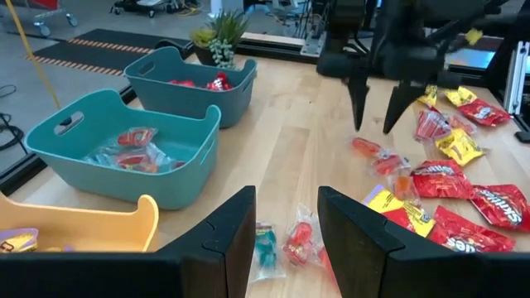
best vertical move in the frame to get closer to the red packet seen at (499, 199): down
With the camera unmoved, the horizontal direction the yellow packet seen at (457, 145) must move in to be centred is left.
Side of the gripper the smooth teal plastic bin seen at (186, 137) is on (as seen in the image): left
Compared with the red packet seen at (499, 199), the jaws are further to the left in the image.
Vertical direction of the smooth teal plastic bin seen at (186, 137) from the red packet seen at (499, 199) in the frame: up
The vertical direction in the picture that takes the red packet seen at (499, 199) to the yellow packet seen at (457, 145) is up.
